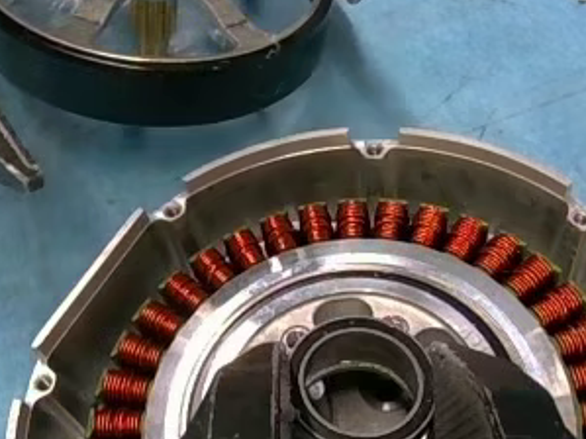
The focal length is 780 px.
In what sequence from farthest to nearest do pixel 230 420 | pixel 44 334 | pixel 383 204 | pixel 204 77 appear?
pixel 204 77 > pixel 383 204 > pixel 44 334 > pixel 230 420

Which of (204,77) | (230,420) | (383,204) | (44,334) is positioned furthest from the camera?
(204,77)

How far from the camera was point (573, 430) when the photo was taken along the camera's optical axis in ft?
0.338

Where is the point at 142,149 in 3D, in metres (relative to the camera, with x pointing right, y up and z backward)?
(-0.034, 0.015, -0.177)

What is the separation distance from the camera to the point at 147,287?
0.396 ft

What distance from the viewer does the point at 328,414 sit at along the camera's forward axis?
10.7 centimetres

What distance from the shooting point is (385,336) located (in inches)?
4.19

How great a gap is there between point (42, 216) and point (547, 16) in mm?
128

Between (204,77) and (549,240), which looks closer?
(549,240)

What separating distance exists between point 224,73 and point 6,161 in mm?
54

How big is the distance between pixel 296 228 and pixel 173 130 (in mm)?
62

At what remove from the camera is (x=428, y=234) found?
0.411 ft

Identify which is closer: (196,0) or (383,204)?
(383,204)

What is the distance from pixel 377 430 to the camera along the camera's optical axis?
0.108m

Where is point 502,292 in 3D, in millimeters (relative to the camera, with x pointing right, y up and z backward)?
(31, -11, -115)

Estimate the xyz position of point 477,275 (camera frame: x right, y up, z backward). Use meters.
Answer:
(0.028, -0.009, -0.117)

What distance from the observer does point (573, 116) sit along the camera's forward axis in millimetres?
172

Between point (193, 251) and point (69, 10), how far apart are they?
7.6 cm

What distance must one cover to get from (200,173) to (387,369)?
0.041 meters

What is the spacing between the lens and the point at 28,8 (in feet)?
0.556

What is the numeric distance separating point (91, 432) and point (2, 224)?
7.6 centimetres

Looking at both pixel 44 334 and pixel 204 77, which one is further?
pixel 204 77

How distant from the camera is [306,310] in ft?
0.385
